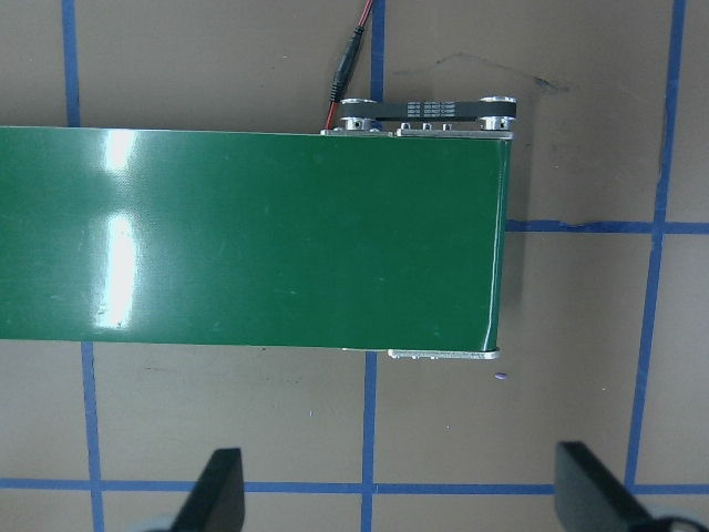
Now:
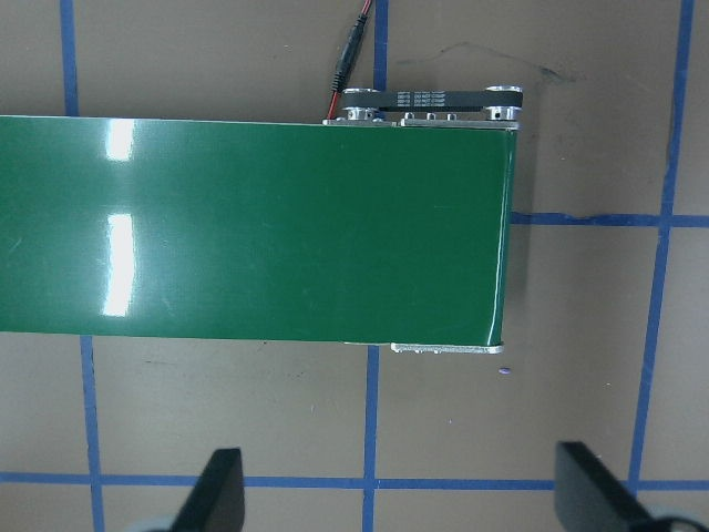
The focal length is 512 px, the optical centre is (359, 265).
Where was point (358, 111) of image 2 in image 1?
[355, 121]
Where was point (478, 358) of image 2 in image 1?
[474, 364]
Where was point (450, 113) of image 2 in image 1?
[445, 123]
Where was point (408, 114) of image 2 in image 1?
[404, 124]
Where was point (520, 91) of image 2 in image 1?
[513, 101]
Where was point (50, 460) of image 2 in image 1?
[51, 466]
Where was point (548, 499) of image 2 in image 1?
[546, 502]
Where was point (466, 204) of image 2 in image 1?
[462, 212]
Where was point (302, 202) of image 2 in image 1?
[301, 210]
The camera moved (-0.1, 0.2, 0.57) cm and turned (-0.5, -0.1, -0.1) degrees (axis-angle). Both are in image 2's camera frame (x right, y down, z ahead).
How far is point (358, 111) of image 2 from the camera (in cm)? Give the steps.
In image 1: (355, 121)
Lens distortion: small
Corrected for the turn = (355, 121) rotated by (0.5, 0.1, 0.1) degrees = (356, 116)
Parallax in y = 116 - 111 = 5 px, too small to triangulate
Depth by eye ≈ 36.3 cm
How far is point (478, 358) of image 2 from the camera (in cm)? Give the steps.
In image 1: (474, 364)
Lens distortion: small
Corrected for the turn = (474, 364) rotated by (0.5, 0.1, 0.1) degrees = (475, 360)
Parallax in x = 475 - 478 = -3 px, too small to triangulate
Depth by eye ≈ 44.2 cm
